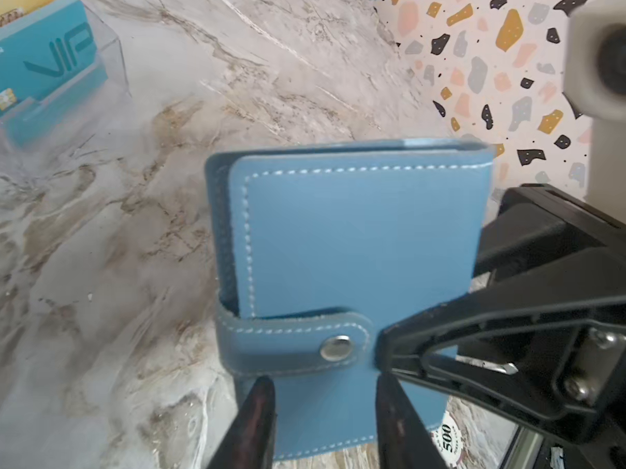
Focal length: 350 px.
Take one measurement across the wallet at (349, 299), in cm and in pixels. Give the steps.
True size ≈ 7.7 cm
Endpoints: (217, 308), (467, 291)
Size in the image = √((467 − 217)² + (308 − 291)²) = 251 px
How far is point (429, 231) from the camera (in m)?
0.099
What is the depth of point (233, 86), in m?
0.354
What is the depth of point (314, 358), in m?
0.105
